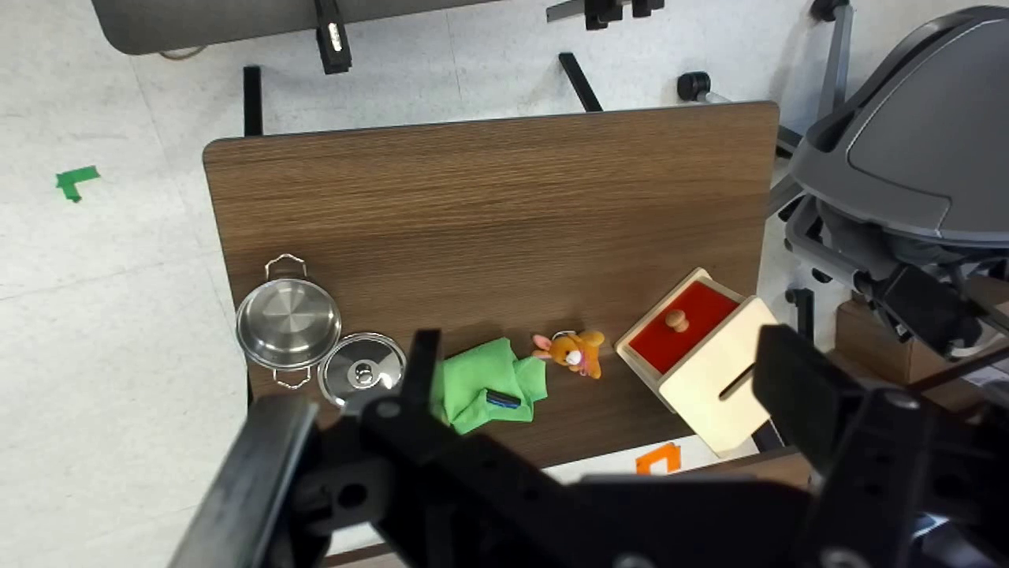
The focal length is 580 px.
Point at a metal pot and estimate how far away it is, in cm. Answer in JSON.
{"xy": [288, 323], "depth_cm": 60.8}
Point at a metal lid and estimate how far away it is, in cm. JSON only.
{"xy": [363, 368], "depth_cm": 64.5}
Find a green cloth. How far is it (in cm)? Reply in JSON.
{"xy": [489, 383], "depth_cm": 66.1}
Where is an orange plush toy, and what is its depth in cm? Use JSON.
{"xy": [574, 351], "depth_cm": 67.7}
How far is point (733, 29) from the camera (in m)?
1.380
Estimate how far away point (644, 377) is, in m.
0.663
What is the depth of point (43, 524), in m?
1.361
